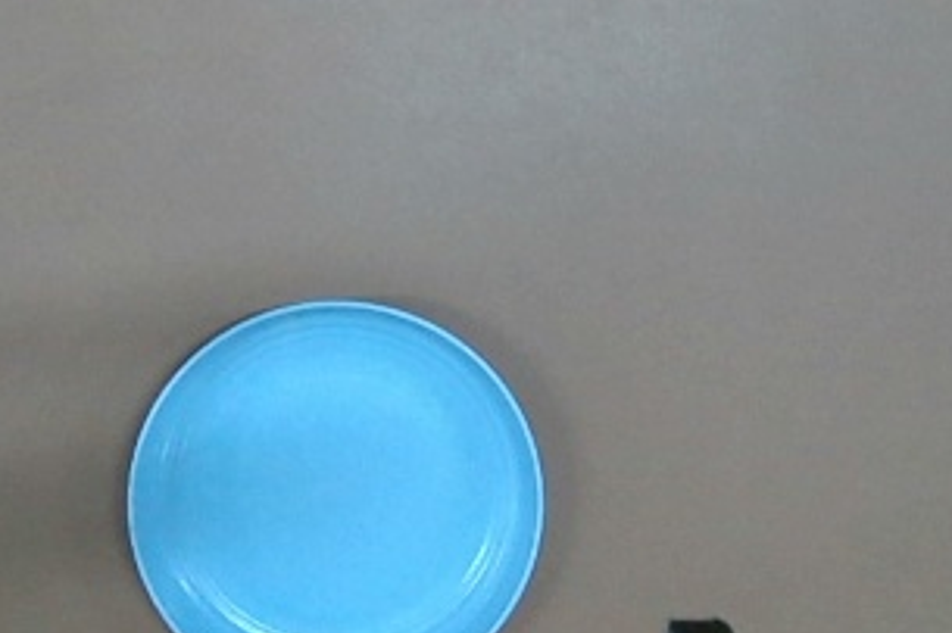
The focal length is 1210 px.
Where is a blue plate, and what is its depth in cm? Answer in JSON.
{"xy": [335, 503], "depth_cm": 59.2}
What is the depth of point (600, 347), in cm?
59.8
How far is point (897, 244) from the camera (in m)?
0.599
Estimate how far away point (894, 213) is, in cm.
59.9
